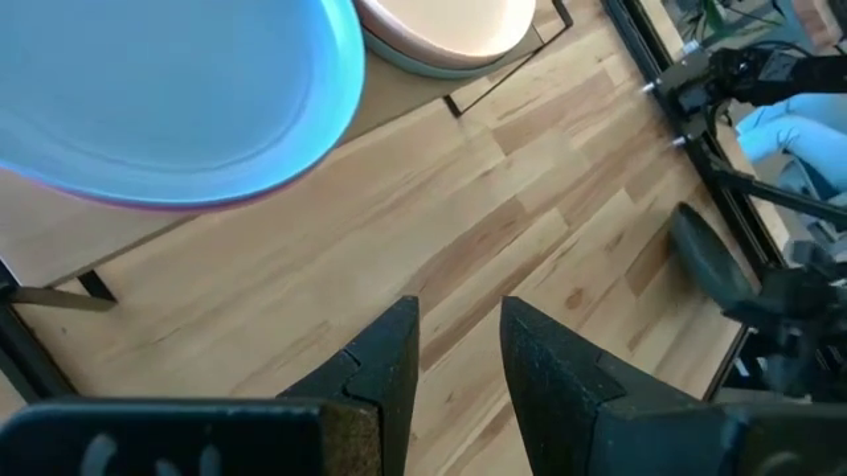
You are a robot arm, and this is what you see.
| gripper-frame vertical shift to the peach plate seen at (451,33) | 4 inches up. |
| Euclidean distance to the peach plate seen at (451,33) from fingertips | 10 inches. |
